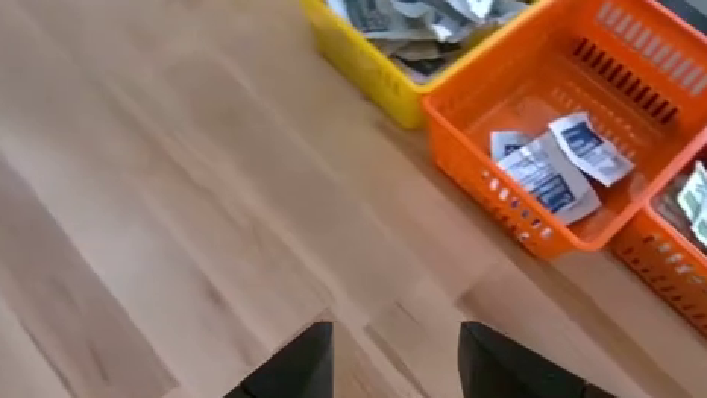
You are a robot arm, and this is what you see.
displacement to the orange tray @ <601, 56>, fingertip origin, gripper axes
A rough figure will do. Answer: Right by 15 cm / up by 6 cm / forward by 24 cm.
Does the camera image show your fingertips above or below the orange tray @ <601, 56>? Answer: Below.
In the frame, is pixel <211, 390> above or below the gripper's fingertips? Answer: Below.
